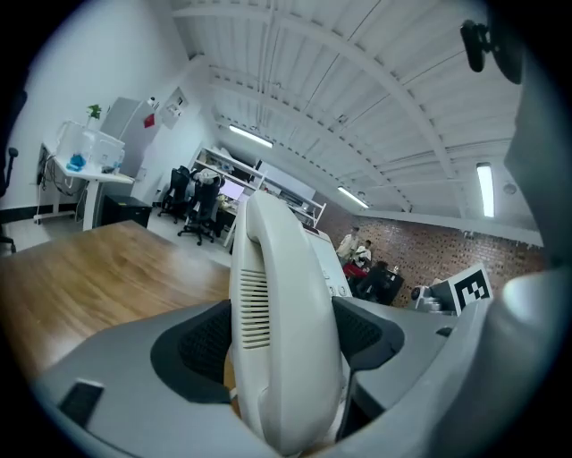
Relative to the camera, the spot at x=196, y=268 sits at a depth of 0.39 m.
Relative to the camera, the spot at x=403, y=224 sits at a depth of 2.91 m.
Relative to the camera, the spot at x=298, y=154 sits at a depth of 3.66 m.
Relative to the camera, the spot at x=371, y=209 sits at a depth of 4.16 m.
